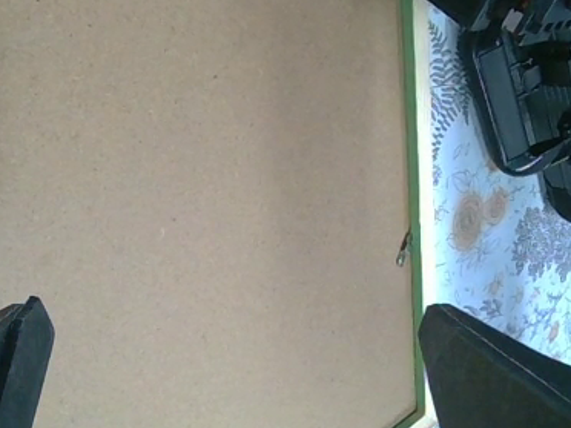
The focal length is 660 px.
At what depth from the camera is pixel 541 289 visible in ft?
1.983

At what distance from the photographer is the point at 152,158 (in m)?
0.285

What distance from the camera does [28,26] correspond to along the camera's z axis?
0.784 feet

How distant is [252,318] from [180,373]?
0.161ft

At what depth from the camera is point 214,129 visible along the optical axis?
0.306m

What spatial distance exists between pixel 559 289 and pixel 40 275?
20.37 inches

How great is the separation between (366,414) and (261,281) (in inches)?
5.68

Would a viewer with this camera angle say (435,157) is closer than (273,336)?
No

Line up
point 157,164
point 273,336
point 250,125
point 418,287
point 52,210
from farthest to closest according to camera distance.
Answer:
point 418,287 → point 273,336 → point 250,125 → point 157,164 → point 52,210

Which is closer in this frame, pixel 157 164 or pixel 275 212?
pixel 157 164

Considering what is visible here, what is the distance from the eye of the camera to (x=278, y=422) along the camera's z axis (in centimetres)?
36.9

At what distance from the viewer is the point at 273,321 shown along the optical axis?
35.2cm

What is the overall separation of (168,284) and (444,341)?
0.613 ft

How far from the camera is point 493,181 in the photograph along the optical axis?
1.696 ft

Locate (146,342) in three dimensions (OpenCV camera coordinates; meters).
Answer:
(-0.064, 0.059, 0.297)

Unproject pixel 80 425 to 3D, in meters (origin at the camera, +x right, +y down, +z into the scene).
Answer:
(-0.090, 0.092, 0.280)

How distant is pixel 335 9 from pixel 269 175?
0.095 meters

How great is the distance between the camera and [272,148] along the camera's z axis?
13.11 inches

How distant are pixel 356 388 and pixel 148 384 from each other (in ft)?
0.527

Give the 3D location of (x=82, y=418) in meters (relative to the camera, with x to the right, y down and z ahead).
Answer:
(-0.089, 0.089, 0.279)

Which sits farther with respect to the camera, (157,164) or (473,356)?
(157,164)

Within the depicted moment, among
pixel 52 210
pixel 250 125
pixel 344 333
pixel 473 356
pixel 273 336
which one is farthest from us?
pixel 344 333

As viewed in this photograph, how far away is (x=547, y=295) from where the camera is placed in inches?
24.29
